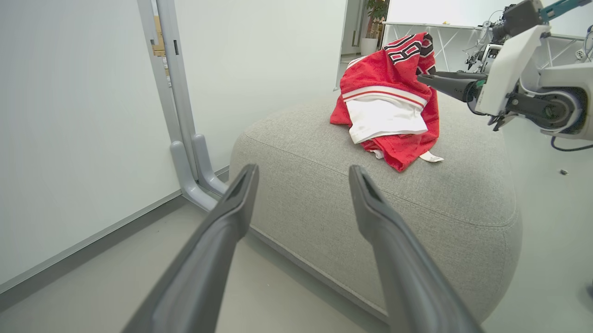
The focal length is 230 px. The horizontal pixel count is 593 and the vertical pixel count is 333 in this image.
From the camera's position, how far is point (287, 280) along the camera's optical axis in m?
0.551

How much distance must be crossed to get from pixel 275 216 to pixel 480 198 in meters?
0.346

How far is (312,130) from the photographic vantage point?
1.528 ft

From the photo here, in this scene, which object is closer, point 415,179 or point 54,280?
point 415,179

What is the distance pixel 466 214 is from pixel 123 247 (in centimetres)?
78.4

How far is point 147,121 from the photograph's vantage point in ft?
1.873

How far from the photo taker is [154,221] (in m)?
0.689

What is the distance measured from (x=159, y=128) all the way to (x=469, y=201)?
0.690 m

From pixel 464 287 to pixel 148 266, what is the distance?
66.6cm

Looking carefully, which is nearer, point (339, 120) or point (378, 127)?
point (378, 127)

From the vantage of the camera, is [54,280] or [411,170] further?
[54,280]

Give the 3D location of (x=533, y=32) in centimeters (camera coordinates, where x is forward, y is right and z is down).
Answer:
(19.5, 21.7, -11.7)

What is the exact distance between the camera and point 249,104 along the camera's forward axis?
84.4cm

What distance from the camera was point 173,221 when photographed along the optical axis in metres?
0.693

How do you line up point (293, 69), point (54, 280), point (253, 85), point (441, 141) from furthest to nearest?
point (293, 69) > point (253, 85) > point (54, 280) > point (441, 141)

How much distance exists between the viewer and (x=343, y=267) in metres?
0.402

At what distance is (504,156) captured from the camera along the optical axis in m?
0.426

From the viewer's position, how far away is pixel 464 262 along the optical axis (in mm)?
294

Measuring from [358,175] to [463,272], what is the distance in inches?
12.34

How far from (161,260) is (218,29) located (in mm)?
657

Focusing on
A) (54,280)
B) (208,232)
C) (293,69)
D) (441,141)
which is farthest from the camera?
(293,69)

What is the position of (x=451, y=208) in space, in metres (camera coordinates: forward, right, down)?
(0.310, 0.213, 0.068)

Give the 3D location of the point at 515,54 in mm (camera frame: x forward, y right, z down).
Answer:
(207, 208, -100)
